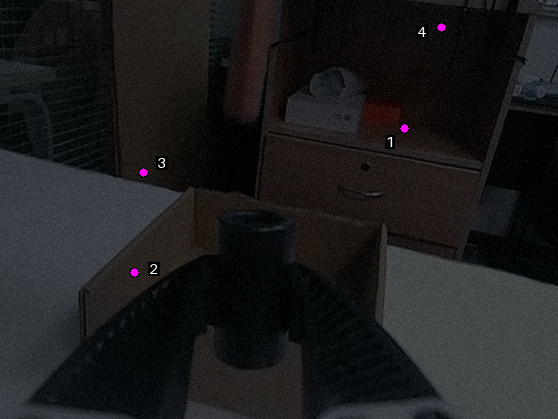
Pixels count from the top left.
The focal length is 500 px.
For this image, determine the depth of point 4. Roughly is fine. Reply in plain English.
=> Somewhere near 1044 millimetres.
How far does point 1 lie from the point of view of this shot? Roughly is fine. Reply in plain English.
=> Close to 1070 millimetres.
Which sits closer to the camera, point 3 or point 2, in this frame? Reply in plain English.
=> Point 2 is closer to the camera.
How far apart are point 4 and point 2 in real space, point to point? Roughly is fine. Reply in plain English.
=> My estimate is 966 millimetres.
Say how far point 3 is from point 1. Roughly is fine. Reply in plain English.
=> It's about 557 millimetres.
